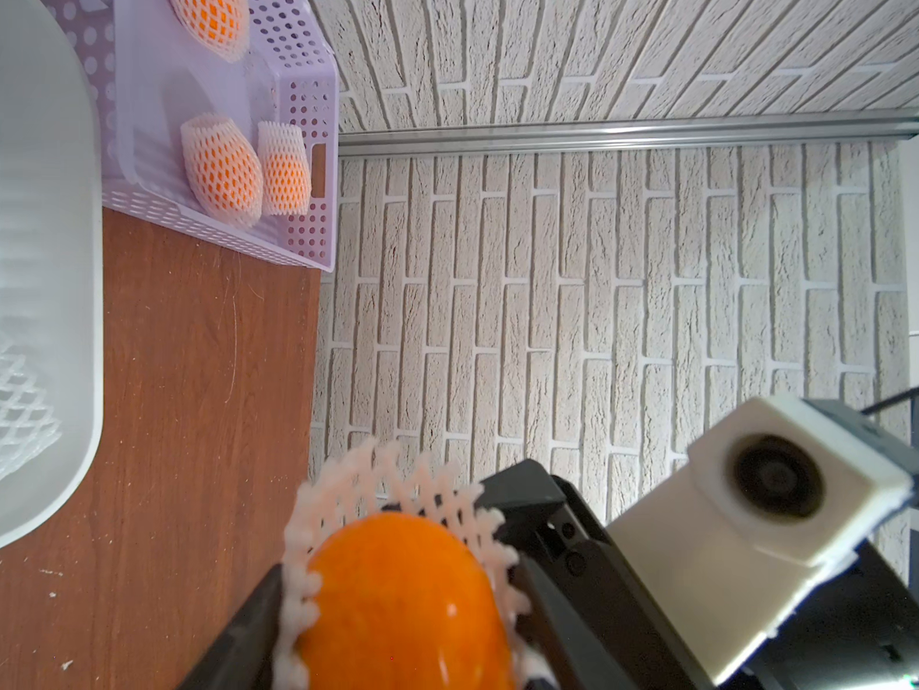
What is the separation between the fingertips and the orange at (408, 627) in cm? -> 1.9 cm.
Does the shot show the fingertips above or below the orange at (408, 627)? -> Above.
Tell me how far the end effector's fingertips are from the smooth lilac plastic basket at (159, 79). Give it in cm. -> 41.2 cm.
